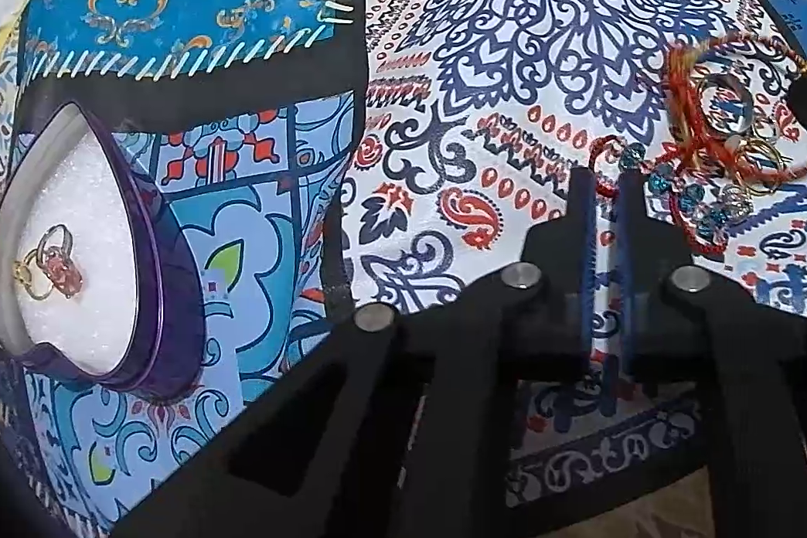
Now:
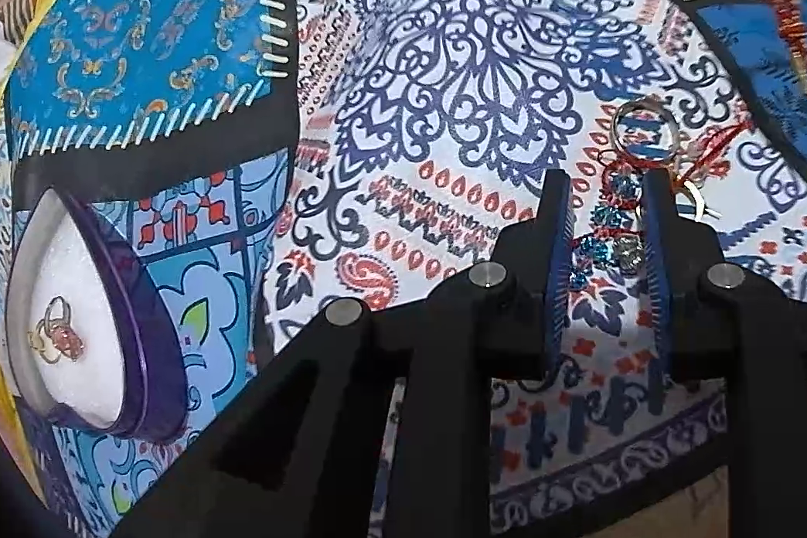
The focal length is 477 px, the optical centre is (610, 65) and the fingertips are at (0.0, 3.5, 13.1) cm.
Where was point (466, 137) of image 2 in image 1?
[571, 87]
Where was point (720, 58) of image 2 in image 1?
[787, 39]
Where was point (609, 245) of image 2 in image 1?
[712, 193]
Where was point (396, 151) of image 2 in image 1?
[507, 91]
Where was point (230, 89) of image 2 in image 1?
[286, 31]
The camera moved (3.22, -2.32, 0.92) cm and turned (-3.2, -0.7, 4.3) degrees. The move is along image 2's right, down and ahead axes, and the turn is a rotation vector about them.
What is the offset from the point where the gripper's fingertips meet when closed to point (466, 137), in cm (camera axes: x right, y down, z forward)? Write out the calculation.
Same point in image 1: (571, 87)
Lens distortion: small
Corrected for the turn = (571, 87) rotated by (3.2, 0.7, -4.3) degrees = (578, 63)
Disparity in x = 578 - 466 = 112 px
Pixels from centre = 578 - 610 = -32 px
Depth = (focal length · move right - pixels from centre · move ahead) / disparity = (477 · 3.22 - (-32) · 0.92) / 112 = (1535.94 - (-29.44)) / 112 = 1565.38 / 112 = 14.0 cm
Right of the camera ≈ -4.4 cm
Down from the camera ≈ 2.2 cm
Offset = (right, down, depth) - fingertips = (-4.4, 2.2, 14.0) - (0.0, 3.5, 13.1) = (-4.4, -1.3, 0.9) cm
Between the fingers? maybe
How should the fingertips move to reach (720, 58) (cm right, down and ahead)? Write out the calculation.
Same point in image 1: (787, 39)
Lens distortion: too large to triangulate
Depth by eye ≈ 16.9 cm
Right of the camera = (x - centre x) · depth / focal length = (720 - 610) · 16.9 / 477 = 3.9 cm
Down from the camera = (y - centre y) · depth / focal length = (58 - 65) · 16.9 / 477 = -0.2 cm
Offset = (right, down, depth) - fingertips = (3.9, -0.2, 16.9) - (0.0, 3.5, 13.1) = (3.9, -3.7, 3.8) cm
Between the fingers? no
